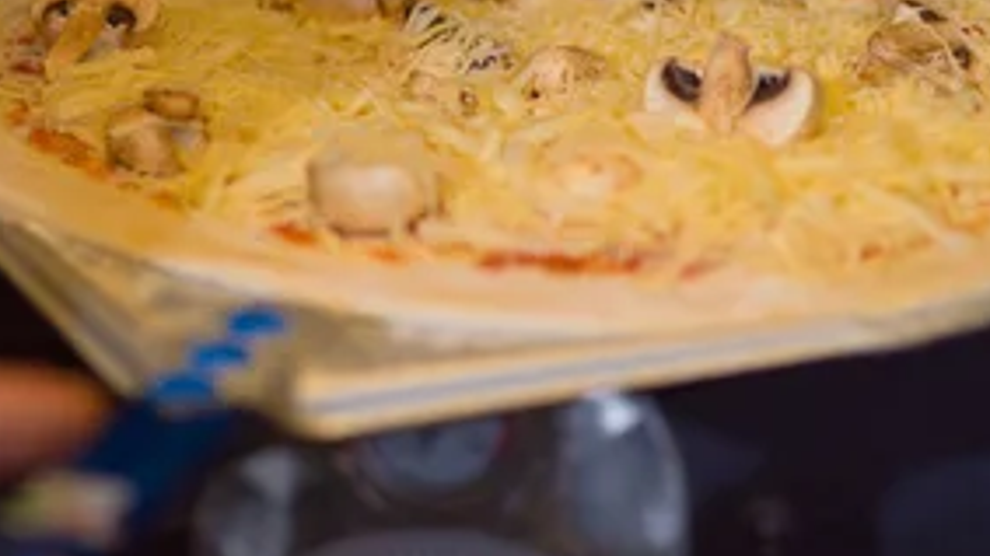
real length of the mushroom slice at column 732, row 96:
3.9 cm.
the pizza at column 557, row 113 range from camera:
71.5 cm.
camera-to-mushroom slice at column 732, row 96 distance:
70.7 cm.
